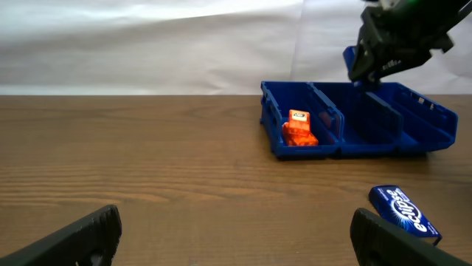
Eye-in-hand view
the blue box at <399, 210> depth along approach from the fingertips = 154 millimetres
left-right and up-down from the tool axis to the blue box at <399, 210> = 192 millimetres right, 134 millimetres down
